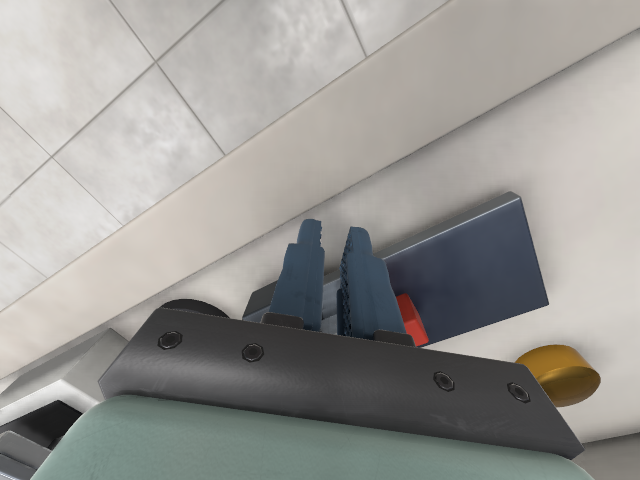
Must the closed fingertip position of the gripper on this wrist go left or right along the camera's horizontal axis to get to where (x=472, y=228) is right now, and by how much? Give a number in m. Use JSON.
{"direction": "right", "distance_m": 0.092}

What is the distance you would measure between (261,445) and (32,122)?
59.02 inches

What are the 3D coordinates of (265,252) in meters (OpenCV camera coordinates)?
(-0.042, 0.010, 0.208)

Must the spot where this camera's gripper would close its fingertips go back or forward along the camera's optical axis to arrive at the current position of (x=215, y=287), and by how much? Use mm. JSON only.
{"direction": "forward", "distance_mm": 74}

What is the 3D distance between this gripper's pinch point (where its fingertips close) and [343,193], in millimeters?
46

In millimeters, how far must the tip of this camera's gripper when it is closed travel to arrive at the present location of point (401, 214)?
65

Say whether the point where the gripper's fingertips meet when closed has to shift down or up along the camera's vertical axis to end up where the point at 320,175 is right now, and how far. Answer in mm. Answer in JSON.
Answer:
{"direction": "up", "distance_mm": 38}

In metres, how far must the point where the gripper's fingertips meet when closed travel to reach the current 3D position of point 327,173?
0.040

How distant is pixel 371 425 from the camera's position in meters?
0.051

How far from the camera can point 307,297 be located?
0.091 m

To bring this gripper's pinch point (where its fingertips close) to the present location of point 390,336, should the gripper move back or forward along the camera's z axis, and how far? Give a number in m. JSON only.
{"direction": "back", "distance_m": 0.073}

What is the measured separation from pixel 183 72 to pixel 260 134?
39.62 inches

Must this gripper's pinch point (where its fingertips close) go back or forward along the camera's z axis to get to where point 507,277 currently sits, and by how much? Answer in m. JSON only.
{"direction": "forward", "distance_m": 0.036}

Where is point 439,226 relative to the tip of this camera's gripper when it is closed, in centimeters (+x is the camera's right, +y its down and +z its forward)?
(7.4, -1.2, 2.7)

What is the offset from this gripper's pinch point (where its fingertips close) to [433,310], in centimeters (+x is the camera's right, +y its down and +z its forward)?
(8.2, 5.2, 5.4)

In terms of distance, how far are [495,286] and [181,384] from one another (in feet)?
0.689

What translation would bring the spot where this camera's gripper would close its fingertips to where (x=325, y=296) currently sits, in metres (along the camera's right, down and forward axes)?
(-0.002, 0.041, 0.052)

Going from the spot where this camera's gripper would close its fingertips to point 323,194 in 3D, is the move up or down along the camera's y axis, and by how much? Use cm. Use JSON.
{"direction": "up", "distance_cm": 2.8}

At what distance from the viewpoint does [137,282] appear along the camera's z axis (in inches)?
7.45

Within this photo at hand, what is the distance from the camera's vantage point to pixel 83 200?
114.1 centimetres
